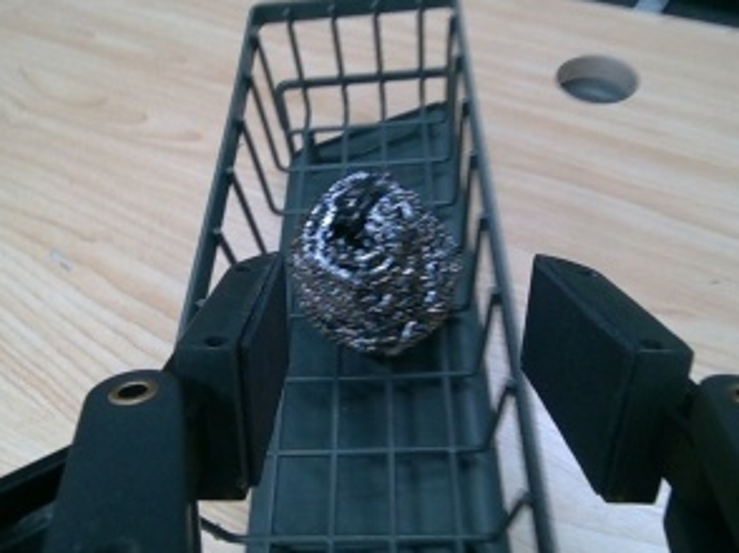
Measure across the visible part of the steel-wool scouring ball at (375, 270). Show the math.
True size: about 5.5 cm
Endpoints: (316, 204), (431, 333)
Apparent size = sqrt((431 - 316)^2 + (333 - 204)^2) = 173 px
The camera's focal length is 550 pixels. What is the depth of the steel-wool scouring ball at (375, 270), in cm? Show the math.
Distance from the camera = focal length * true size / apparent size = 550 * 5.5 / 173 = 17.5 cm
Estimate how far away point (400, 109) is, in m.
0.349
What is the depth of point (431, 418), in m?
0.195
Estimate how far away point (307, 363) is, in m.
0.217
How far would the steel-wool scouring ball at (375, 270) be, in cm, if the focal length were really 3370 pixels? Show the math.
Distance from the camera = focal length * true size / apparent size = 3370 * 5.5 / 173 = 107.1 cm
